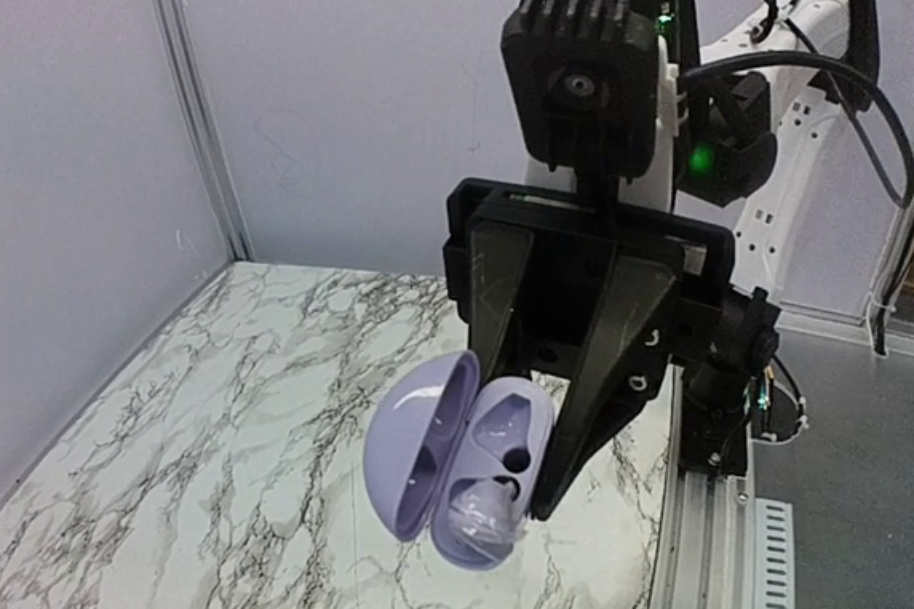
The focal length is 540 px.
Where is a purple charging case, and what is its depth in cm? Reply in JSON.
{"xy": [438, 438], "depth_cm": 12.3}
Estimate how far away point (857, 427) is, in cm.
45.5
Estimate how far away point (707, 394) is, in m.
0.476
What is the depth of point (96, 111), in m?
0.592
